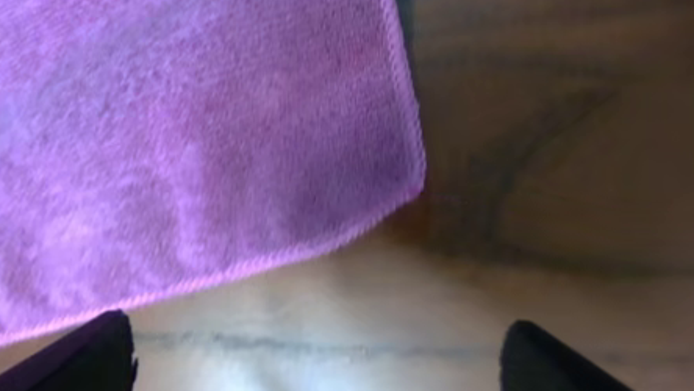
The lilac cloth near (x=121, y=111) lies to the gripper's left.
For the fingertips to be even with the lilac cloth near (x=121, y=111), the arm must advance seven centimetres.
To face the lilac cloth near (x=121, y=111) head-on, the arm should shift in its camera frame up.
